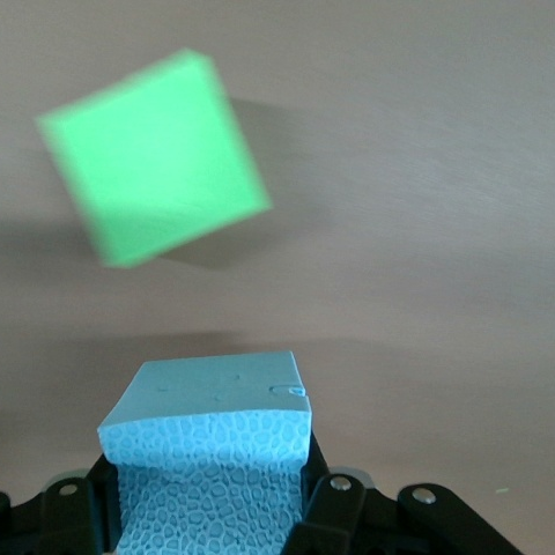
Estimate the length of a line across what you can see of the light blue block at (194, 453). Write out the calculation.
Real size ≈ 5.8 cm
Edge pixels: (106, 455), (308, 452)
Size in the image = √((308 − 106)² + (455 − 452)²) = 202 px
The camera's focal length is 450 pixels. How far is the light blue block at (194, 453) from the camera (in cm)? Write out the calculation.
Distance = focal length × real size / size in the image = 450 × 5.8 / 202 = 12.9 cm
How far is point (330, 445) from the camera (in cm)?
23.9
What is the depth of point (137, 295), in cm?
22.8
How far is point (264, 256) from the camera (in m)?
0.223
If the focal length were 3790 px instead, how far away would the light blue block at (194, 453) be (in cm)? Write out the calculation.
Distance = focal length × real size / size in the image = 3790 × 5.8 / 202 = 108.8 cm
